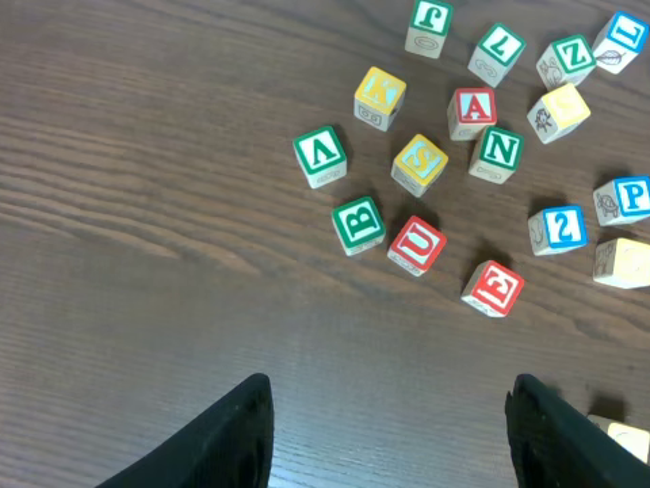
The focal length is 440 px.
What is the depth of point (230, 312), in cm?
31.6
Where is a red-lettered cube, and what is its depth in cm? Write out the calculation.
Pixel: (471, 113)
Endpoints: (471, 88), (471, 138)
Size in the image = 138 - 88 = 50 px
Actual size ~ 3.7 cm
Depth = focal length * actual size / size in the image = 440 * 3.7 / 50 = 32.6 cm
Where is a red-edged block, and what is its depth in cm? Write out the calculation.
Pixel: (420, 241)
Endpoints: (403, 266), (431, 226)
Size in the image = sqrt((431 - 403)**2 + (266 - 226)**2) = 49 px
Actual size ~ 3.4 cm
Depth = focal length * actual size / size in the image = 440 * 3.4 / 49 = 30.5 cm
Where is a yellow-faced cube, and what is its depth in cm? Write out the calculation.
Pixel: (624, 256)
Endpoints: (622, 288), (627, 239)
Size in the image = sqrt((627 - 622)**2 + (288 - 239)**2) = 49 px
Actual size ~ 3.6 cm
Depth = focal length * actual size / size in the image = 440 * 3.6 / 49 = 32.3 cm
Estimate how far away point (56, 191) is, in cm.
32.2
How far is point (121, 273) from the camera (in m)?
0.315
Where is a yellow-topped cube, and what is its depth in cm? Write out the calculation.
Pixel: (378, 99)
Endpoints: (367, 121), (390, 74)
Size in the image = sqrt((390 - 367)**2 + (121 - 74)**2) = 52 px
Actual size ~ 3.8 cm
Depth = focal length * actual size / size in the image = 440 * 3.8 / 52 = 32.2 cm
